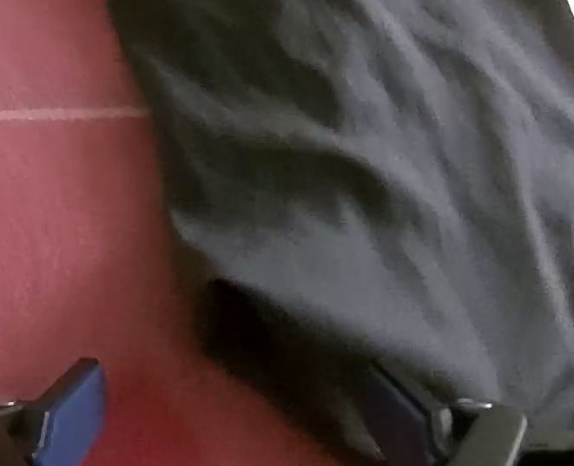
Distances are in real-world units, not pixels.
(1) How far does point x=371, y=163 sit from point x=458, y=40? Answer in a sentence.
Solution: distance from point x=458, y=40 to point x=371, y=163 is roughly 11.0 cm
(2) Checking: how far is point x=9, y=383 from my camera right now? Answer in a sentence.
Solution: Point x=9, y=383 sits 14.7 cm from the camera.
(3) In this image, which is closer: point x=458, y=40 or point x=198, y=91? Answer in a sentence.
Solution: Of point x=458, y=40 and point x=198, y=91, nearest the camera position is point x=198, y=91.
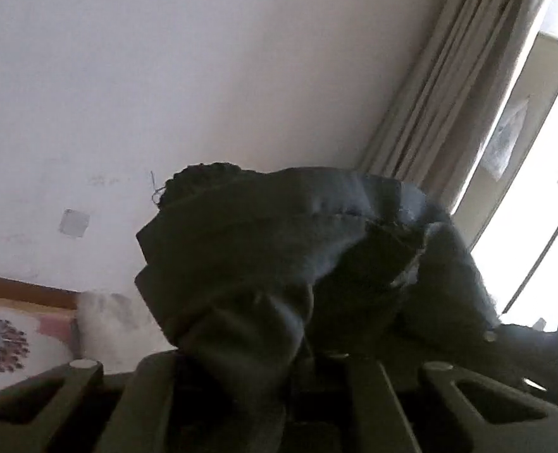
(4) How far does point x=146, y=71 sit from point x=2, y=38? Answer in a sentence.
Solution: distance from point x=2, y=38 to point x=146, y=71 is roughly 45.0 cm
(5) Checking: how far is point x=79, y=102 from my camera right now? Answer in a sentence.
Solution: Point x=79, y=102 sits 126.5 cm from the camera.
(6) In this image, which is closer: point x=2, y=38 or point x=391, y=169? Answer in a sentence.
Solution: Of point x=2, y=38 and point x=391, y=169, nearest the camera position is point x=2, y=38.
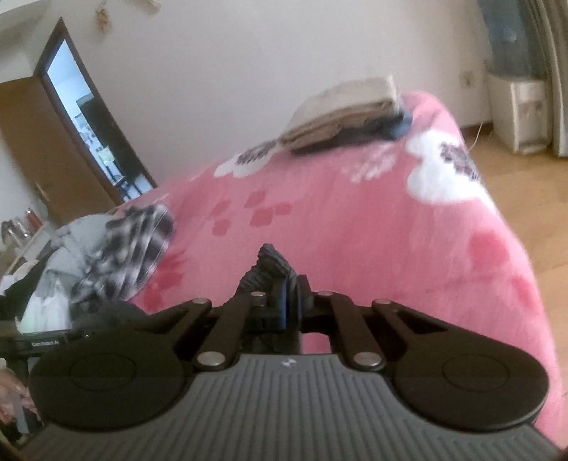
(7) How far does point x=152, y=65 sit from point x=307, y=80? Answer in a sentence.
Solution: distance from point x=307, y=80 to point x=152, y=65 is roughly 99.2 cm
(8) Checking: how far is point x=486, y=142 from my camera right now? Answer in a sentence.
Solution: Point x=486, y=142 sits 98.6 cm from the camera.
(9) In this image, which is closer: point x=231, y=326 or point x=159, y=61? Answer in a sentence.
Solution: Of point x=231, y=326 and point x=159, y=61, nearest the camera position is point x=231, y=326.
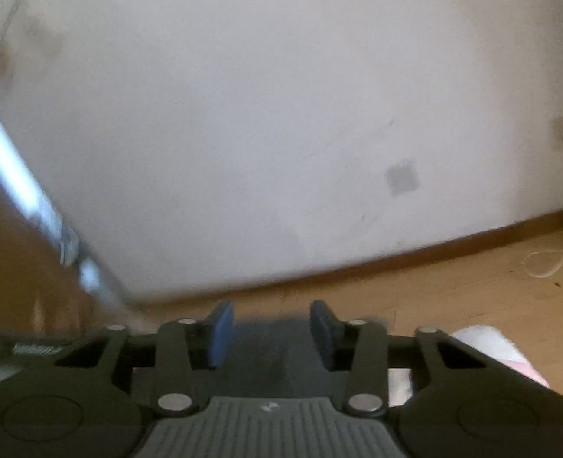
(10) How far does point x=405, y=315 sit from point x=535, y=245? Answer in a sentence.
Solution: distance from point x=535, y=245 to point x=405, y=315 is roughly 49.3 cm
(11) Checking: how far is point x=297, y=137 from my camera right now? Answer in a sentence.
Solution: Point x=297, y=137 sits 92.0 cm from the camera.
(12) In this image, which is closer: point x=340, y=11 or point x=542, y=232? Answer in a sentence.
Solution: Of point x=340, y=11 and point x=542, y=232, nearest the camera position is point x=340, y=11.
